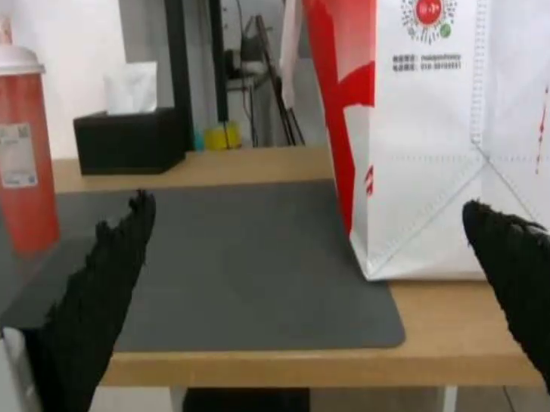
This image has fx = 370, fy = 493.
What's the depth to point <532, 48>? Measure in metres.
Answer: 0.309 m
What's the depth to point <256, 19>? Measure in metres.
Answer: 2.665 m
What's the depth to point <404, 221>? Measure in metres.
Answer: 0.357 m
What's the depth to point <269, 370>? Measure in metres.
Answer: 0.307 m
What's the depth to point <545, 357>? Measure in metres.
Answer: 0.089 m
